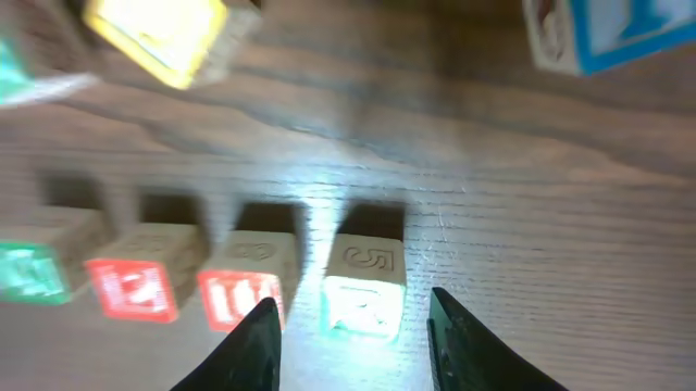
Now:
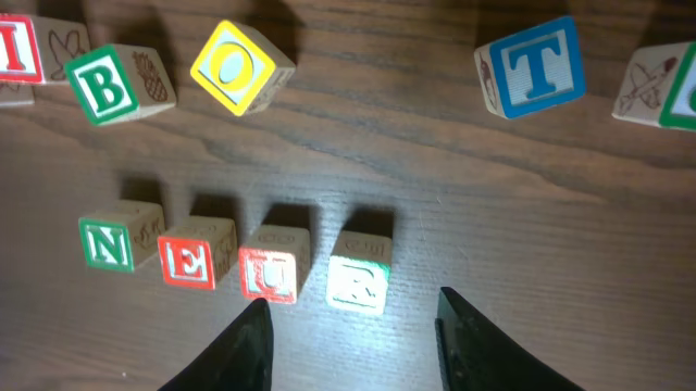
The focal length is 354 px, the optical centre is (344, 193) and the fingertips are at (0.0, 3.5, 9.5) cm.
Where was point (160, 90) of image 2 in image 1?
[62, 54]
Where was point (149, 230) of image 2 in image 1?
[83, 247]
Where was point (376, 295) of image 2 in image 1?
[387, 322]
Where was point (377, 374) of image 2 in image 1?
out of view
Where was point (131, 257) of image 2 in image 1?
[58, 286]
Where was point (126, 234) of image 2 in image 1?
[51, 254]
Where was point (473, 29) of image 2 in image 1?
out of view
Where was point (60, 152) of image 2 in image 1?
out of view
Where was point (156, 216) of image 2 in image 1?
[92, 227]
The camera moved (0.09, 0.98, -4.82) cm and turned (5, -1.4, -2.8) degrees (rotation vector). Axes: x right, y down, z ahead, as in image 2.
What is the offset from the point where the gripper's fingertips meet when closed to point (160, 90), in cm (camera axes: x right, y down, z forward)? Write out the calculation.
In image 1: (62, 54)
Lens distortion: small
Without the rotation = (62, 54) rotated by (-5, 1.4, 2.8) degrees = (90, 78)
Shift in x = 90 - 160 = -70 px
Pixels from centre = 90 - 344 = -254 px
Depth = (focal length * move right - pixels from centre * move ahead) / shift = (354 * 0.09 - (-254) * (-4.82)) / (-70) = (31.86 - 1224.28) / (-70) = -1192.42 / (-70) = 17.0 cm
Right of the camera = (x - centre x) * depth / focal length = (160 - 344) * 17.0 / 354 = -8.8 cm
Down from the camera = (y - centre y) * depth / focal length = (90 - 193) * 17.0 / 354 = -4.9 cm
Offset = (right, down, depth) - fingertips = (-8.8, -4.9, 17.0) - (0.0, 3.5, 9.5) = (-8.8, -8.4, 7.5) cm
Would closing now pinch that exact spot? no
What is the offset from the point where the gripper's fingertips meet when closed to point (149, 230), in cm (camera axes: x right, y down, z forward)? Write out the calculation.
In image 1: (83, 247)
Lens distortion: small
Without the rotation = (83, 247) rotated by (-5, 1.4, 2.8) degrees = (89, 265)
Shift in x = 89 - 149 = -60 px
Pixels from centre = 89 - 344 = -255 px
Depth = (focal length * move right - pixels from centre * move ahead) / shift = (354 * 0.09 - (-255) * (-4.82)) / (-60) = (31.86 - 1229.1) / (-60) = -1197.24 / (-60) = 20.0 cm
Right of the camera = (x - centre x) * depth / focal length = (149 - 344) * 20.0 / 354 = -11.0 cm
Down from the camera = (y - centre y) * depth / focal length = (230 - 193) * 20.0 / 354 = 2.1 cm
Offset = (right, down, depth) - fingertips = (-11.0, 2.1, 20.0) - (0.0, 3.5, 9.5) = (-11.0, -1.4, 10.5) cm
Would closing now pinch that exact spot? no
